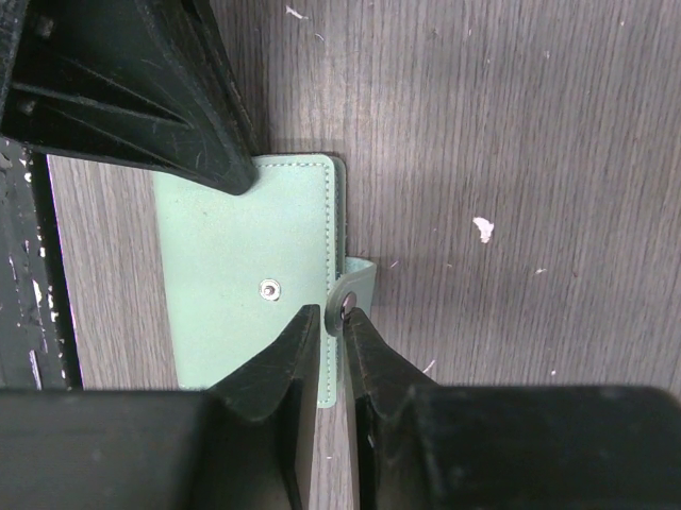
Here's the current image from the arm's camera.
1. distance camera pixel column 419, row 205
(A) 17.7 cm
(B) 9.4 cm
A
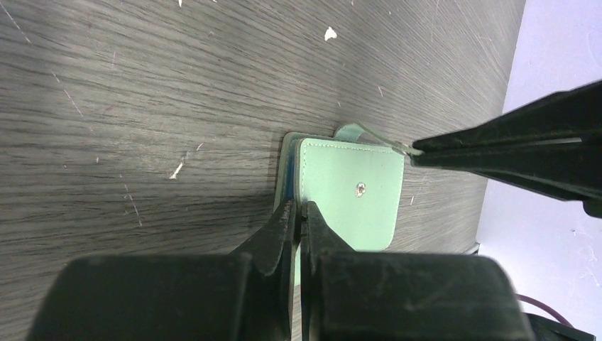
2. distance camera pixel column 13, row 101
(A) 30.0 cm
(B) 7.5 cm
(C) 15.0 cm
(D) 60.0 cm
B
